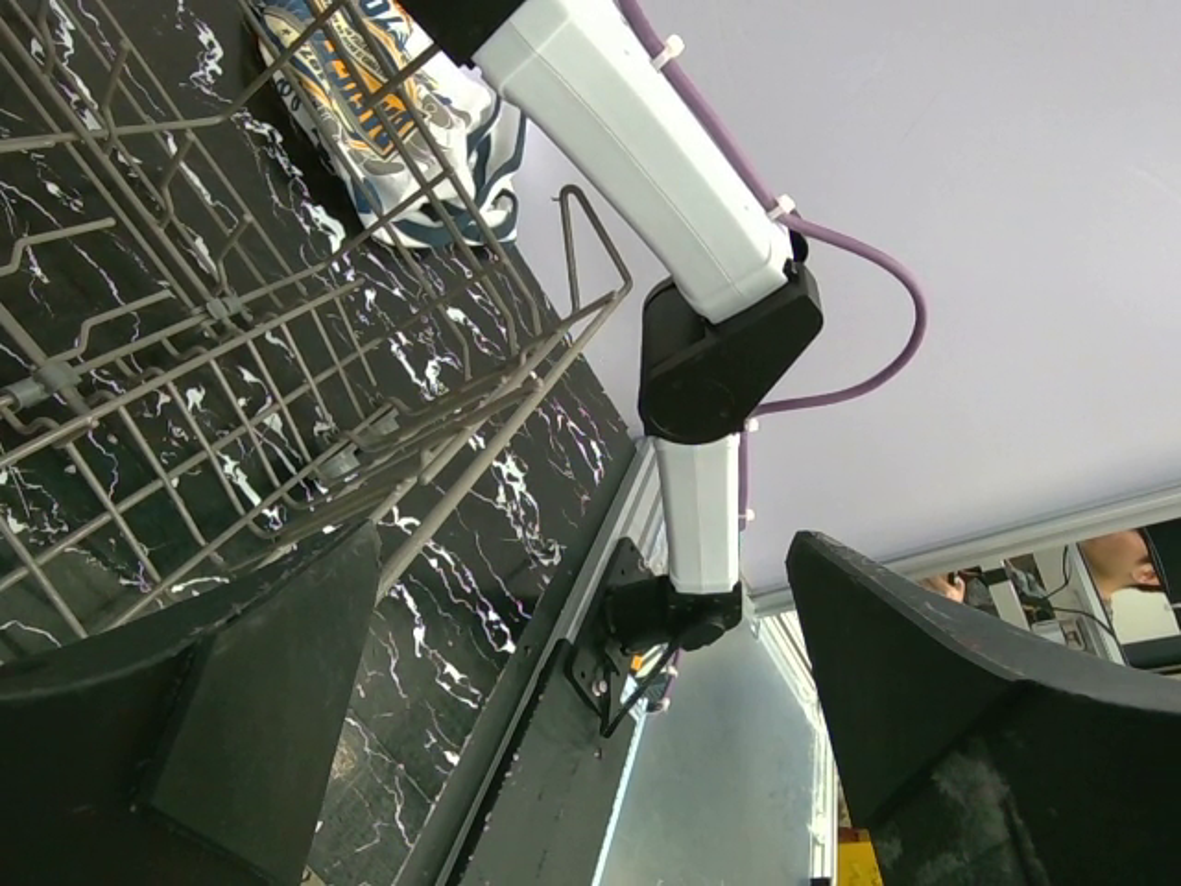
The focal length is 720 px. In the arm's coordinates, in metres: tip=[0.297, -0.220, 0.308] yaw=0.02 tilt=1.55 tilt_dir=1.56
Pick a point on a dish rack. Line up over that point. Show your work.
Dish rack: pixel (211, 407)
Where the gripper would land: (0, 764)
Offset right in the picture ≈ 0.017 m
Offset up in the picture ≈ 0.205 m
Picture right, in the arm's axes = (cos(yaw), sin(yaw)) = (cos(0.02), sin(0.02)) = (1.000, 0.020)
Picture up, in the arm's axes = (-sin(yaw), cos(yaw)) = (-0.020, 1.000)
Move = offset right × picture right + offset up × picture up = 0.017 × (1.000, 0.020) + 0.205 × (-0.020, 1.000) = (0.013, 0.205) m
Target = tip + move = (0.297, -0.220) + (0.013, 0.205) = (0.310, -0.015) m
Distance to move = √(0.013² + 0.205²) = 0.205 m
Lined up to begin with (within 0.02 m)? 0.205 ≥ 0.02, so no
